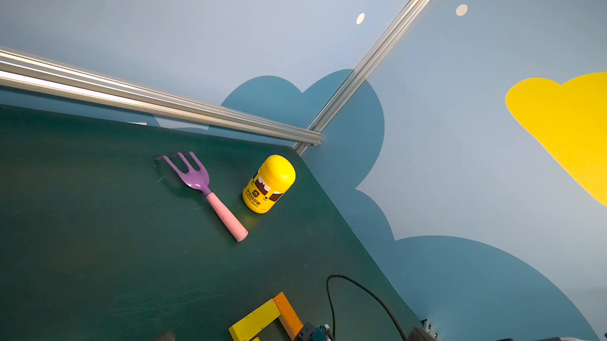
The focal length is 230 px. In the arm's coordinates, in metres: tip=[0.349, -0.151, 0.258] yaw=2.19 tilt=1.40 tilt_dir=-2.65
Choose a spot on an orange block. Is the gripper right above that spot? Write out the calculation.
Orange block: at (288, 314)
Spot straight below the gripper: below the image
Gap right in the image ≈ 0.168 m
Gap up in the image ≈ 0.144 m
Image right, in the arm's axes = (cos(yaw), sin(yaw)) = (cos(2.19), sin(2.19)) = (-0.580, 0.814)
Image up, in the arm's axes = (-sin(yaw), cos(yaw)) = (-0.814, -0.580)
Move = gap right · image right + gap up · image up = 0.168 · (-0.580, 0.814) + 0.144 · (-0.814, -0.580) = (-0.215, 0.053) m
Target = tip + move = (0.349, -0.151) + (-0.215, 0.053) = (0.134, -0.098) m
Length of the move = √((-0.215)² + 0.053²) = 0.221 m
Lined up (within 0.02 m)? 0.221 ≥ 0.02, so no
